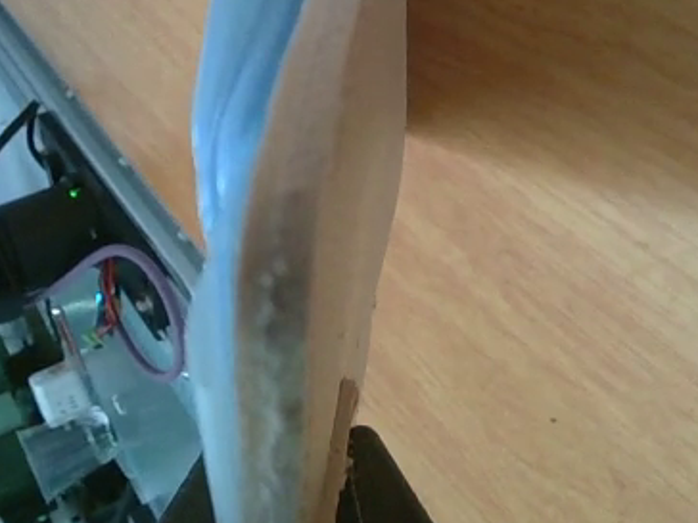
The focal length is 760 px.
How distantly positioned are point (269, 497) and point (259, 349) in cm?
1.1

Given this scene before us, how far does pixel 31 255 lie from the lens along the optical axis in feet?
1.51

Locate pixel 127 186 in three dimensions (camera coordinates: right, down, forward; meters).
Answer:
(-0.131, -0.044, 0.436)

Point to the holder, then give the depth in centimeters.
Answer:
(305,204), 6.4 centimeters

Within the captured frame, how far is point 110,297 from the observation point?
50.9 cm

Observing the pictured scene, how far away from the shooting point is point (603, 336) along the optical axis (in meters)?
0.17

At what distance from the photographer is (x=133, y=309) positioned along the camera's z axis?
19.82 inches

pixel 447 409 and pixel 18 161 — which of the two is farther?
pixel 18 161

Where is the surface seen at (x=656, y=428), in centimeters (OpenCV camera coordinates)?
(6.5, 3.5, 16.9)

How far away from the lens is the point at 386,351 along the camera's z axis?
10.11 inches

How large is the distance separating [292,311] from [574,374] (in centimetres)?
13.5

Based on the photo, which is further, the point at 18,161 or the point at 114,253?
the point at 18,161

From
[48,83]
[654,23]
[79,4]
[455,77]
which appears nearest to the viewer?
[654,23]

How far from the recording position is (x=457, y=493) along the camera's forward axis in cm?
25.7

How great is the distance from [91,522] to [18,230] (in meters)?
3.04

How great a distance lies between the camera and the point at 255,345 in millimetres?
62

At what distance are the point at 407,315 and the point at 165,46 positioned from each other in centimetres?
16.3

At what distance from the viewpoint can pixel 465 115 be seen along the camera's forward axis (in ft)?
0.58
